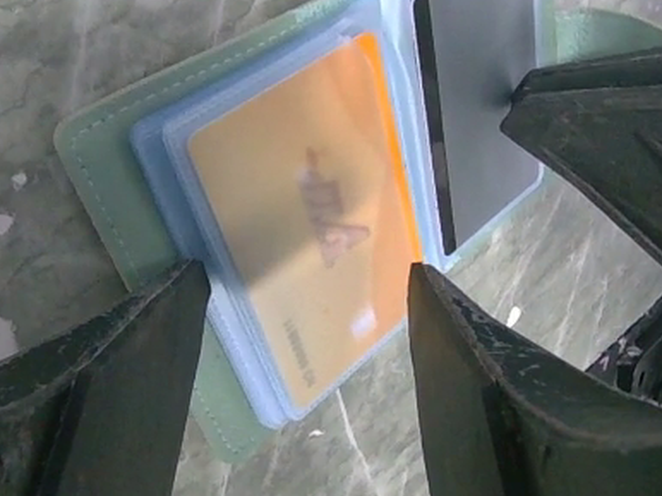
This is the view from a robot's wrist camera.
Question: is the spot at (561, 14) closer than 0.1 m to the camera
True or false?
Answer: False

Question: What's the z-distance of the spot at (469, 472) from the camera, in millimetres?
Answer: 79 mm

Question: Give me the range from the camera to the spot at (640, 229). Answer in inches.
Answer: 7.3 in

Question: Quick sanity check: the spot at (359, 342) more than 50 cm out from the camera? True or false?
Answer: False

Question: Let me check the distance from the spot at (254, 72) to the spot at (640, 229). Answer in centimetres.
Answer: 11.6 cm

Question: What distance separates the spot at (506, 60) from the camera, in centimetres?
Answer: 20.0 cm

